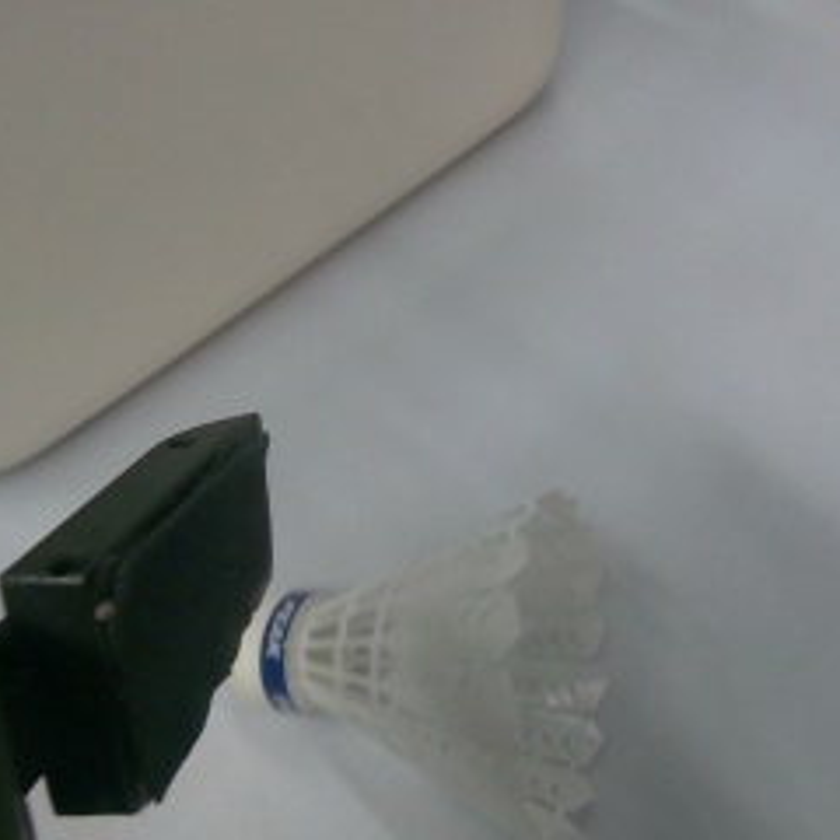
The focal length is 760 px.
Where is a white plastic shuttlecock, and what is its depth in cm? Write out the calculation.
Position in the image: (446, 656)
Edges: (402, 755), (530, 505)
Apparent span = √((530 - 402)² + (755 - 505)²) = 281 px
True span ≈ 5.1 cm
Distance from the camera = focal length × true span / apparent span = 760 × 5.1 / 281 = 13.8 cm
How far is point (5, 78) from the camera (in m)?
0.135
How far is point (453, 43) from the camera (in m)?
0.211
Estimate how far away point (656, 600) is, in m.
0.180
